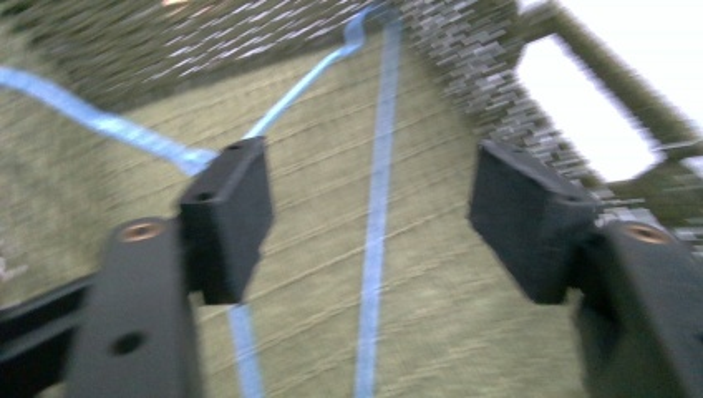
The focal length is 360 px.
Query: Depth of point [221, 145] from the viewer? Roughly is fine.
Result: 253 mm.
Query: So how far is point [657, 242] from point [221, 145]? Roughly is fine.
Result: 243 mm.
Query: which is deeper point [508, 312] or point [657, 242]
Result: Point [508, 312].
